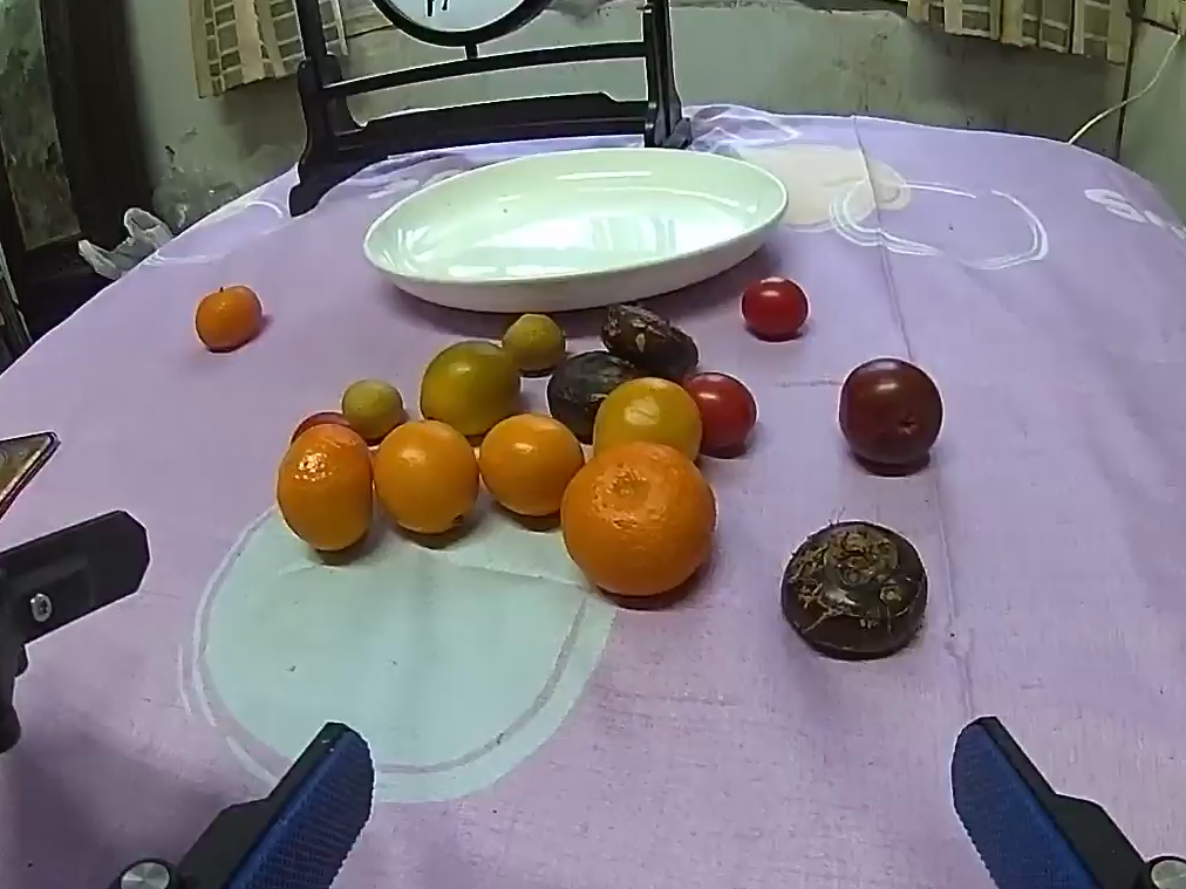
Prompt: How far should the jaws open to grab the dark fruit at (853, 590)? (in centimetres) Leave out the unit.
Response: 4.1

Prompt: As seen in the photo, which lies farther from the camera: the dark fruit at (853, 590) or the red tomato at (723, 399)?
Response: red tomato

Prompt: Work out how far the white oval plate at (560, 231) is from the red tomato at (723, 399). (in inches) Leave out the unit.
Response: 9.6

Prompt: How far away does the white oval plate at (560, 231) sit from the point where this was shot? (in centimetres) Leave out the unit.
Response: 43.4

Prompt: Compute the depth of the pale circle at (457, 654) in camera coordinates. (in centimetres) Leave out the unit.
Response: 20.5

